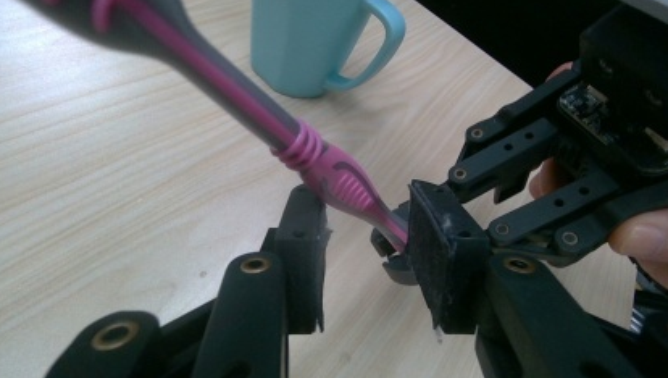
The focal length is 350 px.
* **the mug at (307, 37) depth:** 231 mm
* **front-most of the spot at (546, 62), the handle at (339, 176):** the handle at (339, 176)
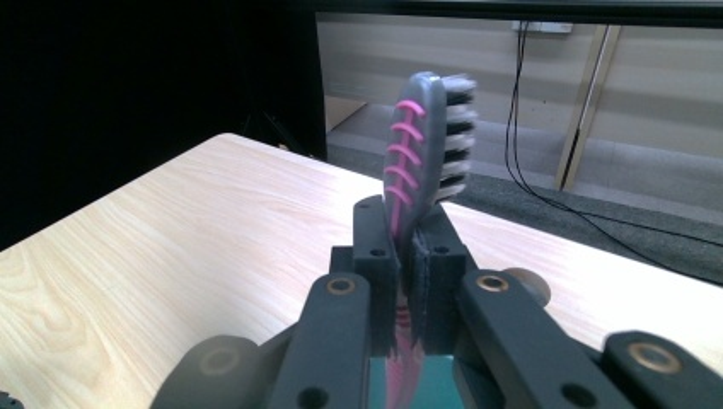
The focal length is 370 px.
* **the toothbrush at (423, 154) depth:** 79 mm
* **front-most of the spot at (462, 26), the spot at (486, 183):** the spot at (462, 26)
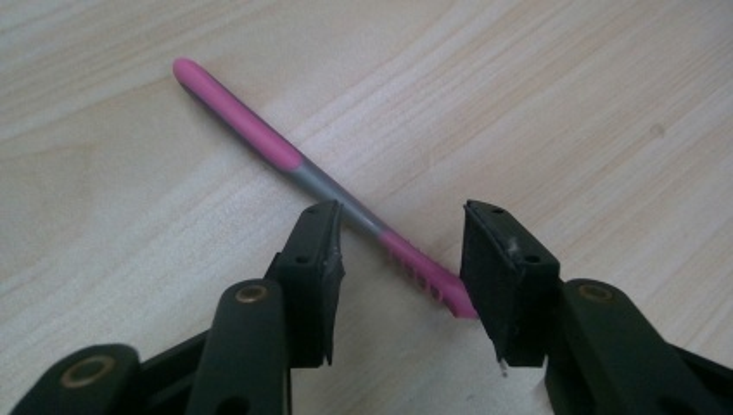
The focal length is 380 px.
* **the toothbrush at (298, 159) depth:** 111 mm
